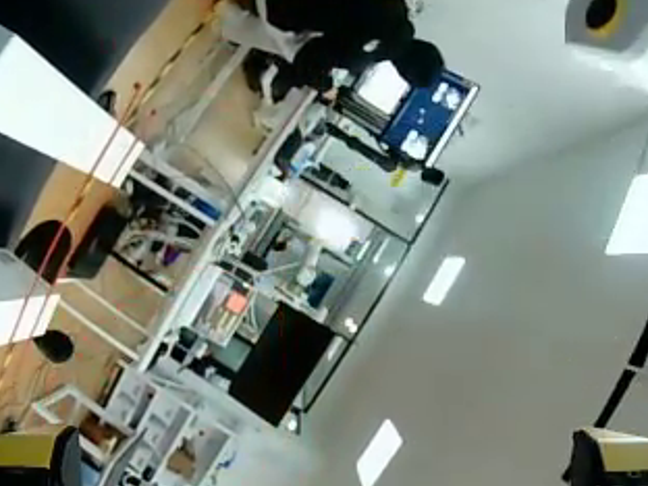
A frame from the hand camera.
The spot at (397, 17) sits 5 feet from the camera.
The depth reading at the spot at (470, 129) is 15 feet.
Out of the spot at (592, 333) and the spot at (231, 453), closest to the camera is the spot at (592, 333).
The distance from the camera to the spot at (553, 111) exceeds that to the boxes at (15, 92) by 10 feet.
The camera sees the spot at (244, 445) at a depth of 15 feet.
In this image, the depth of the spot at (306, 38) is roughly 6 feet.
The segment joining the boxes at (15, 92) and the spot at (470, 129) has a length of 16 feet.
